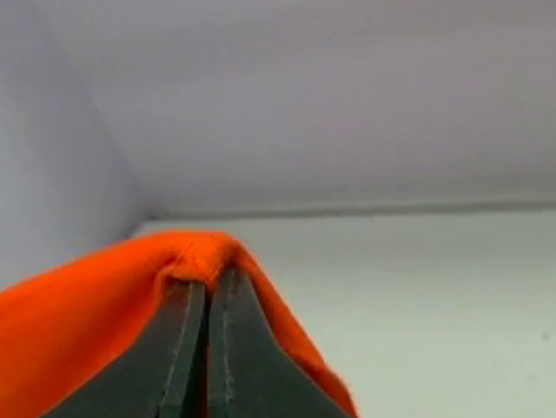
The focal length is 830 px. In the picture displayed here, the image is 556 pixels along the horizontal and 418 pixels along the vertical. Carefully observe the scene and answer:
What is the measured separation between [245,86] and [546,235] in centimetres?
41.0

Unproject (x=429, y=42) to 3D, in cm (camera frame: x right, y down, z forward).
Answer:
(16.6, -18.3, 91.1)

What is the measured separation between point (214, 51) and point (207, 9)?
0.059 metres

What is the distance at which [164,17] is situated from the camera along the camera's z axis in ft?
3.415

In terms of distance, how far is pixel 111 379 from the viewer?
9.4 cm

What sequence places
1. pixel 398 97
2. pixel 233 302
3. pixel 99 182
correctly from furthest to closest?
pixel 99 182, pixel 398 97, pixel 233 302

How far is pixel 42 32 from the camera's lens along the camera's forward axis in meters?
1.149

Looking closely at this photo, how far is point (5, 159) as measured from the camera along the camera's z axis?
1.092 meters

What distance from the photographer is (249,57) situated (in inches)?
40.35

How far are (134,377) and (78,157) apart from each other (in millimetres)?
1145

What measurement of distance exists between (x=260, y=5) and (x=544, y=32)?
322mm

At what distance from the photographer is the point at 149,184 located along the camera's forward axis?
1271 millimetres

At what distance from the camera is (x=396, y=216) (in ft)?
3.391

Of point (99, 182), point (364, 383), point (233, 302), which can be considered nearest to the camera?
point (233, 302)

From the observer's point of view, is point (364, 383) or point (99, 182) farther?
point (99, 182)

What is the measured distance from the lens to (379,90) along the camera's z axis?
981mm

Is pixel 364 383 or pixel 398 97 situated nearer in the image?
pixel 364 383

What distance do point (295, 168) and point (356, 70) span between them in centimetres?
19.4

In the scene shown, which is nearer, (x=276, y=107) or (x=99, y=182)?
(x=276, y=107)

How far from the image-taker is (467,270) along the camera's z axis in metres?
0.909

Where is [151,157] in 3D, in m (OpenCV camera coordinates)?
(-0.189, -0.077, 1.228)

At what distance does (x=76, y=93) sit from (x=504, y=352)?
2.360 ft

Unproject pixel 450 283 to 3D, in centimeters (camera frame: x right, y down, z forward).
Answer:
(18.5, 7.9, 90.4)
